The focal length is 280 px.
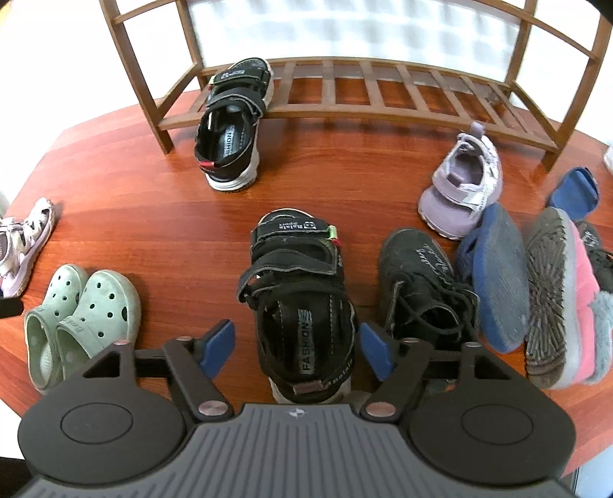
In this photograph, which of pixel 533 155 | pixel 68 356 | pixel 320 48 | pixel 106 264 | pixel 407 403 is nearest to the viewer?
pixel 407 403

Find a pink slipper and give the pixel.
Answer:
[563, 298]

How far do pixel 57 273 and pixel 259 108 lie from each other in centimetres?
32.2

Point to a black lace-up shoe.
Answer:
(417, 282)

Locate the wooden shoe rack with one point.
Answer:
[384, 88]

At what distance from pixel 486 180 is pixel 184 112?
538 millimetres

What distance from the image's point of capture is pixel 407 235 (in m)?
0.263

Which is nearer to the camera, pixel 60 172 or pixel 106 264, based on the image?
pixel 106 264

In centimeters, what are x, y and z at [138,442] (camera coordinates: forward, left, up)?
(4.0, 3.1, -3.6)

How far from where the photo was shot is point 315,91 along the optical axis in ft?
1.568

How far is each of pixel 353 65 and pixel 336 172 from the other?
0.974ft

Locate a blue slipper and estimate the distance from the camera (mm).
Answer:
[498, 279], 180 mm

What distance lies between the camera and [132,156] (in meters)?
0.433

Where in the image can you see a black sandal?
(299, 298)

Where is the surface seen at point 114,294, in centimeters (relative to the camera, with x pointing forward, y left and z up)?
(25.1, 19.0, -3.9)

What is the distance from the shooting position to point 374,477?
0.036 meters

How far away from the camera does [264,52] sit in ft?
1.514

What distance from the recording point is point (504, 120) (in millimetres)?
414

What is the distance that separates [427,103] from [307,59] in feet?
0.802

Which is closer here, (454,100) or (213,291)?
(213,291)

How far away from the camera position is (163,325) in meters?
0.272

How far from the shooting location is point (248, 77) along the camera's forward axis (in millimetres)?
302
